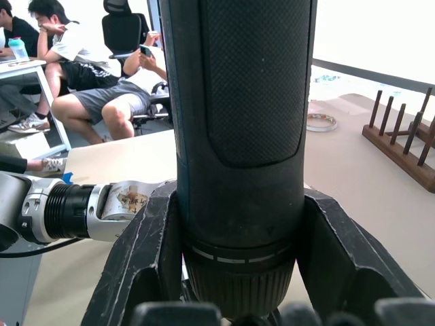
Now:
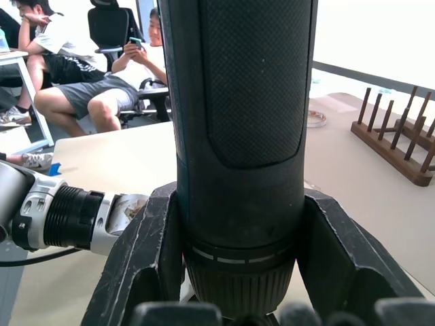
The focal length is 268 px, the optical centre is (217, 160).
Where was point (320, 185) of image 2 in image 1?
[328, 193]
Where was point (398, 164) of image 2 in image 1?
[411, 170]
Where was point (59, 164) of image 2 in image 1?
[71, 174]
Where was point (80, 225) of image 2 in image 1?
moved
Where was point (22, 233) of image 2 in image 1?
moved
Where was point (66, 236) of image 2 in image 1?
moved
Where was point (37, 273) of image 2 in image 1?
[48, 282]
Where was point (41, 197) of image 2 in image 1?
moved
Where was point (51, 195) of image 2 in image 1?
moved
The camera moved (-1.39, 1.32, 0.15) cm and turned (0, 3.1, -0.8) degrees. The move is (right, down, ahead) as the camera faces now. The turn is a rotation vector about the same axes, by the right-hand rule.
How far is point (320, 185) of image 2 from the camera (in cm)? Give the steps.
Match in image 1: (328, 193)
Lens distortion: small
Without the rotation = (328, 193) rotated by (0, -3.1, 0.8) degrees = (311, 194)
Parallax in x = 311 - 320 = -9 px, too small to triangulate
Estimated depth: about 41.8 cm
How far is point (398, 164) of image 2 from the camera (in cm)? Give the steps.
Match in image 1: (411, 170)
Lens distortion: small
Without the rotation = (411, 170) rotated by (0, -3.1, 0.8) degrees = (390, 172)
Parallax in x = 390 - 398 = -8 px, too small to triangulate
Estimated depth: about 44.6 cm
